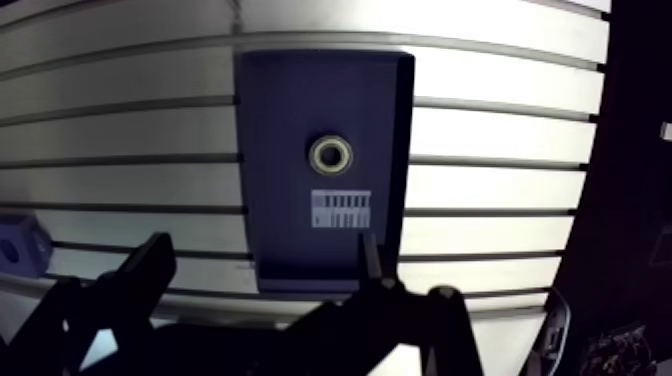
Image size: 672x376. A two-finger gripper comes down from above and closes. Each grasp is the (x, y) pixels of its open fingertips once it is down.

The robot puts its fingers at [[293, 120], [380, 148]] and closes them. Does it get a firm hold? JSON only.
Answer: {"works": false, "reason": "slips"}

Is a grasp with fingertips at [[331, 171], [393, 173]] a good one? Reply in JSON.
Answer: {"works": false, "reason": "finger_hits_object"}

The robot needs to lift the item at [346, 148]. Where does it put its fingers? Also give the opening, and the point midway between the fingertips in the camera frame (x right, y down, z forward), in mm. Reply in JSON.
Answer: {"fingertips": [[299, 150], [362, 154]], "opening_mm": 51, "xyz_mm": [-1, -37, 307]}

